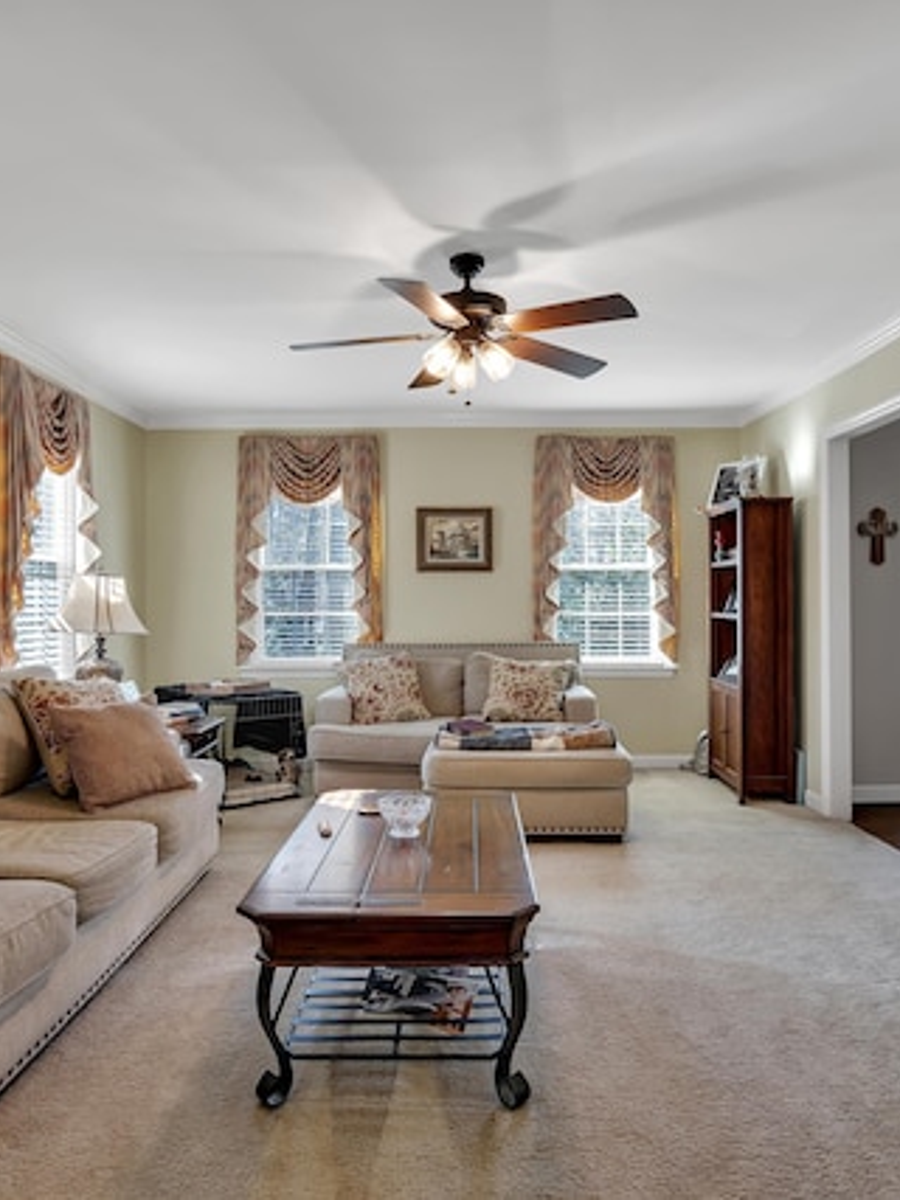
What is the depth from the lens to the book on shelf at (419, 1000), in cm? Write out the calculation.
Edges: (365, 979), (475, 1003)
True span across the line of sight ≈ 34.3 cm
Span in pixels = √((475 − 365)² + (1003 − 979)²) = 113 px
Focal length ≈ 870 px
Distance = focal length × true span / span in pixels = 870 × 34.3 / 113 = 264.1 cm
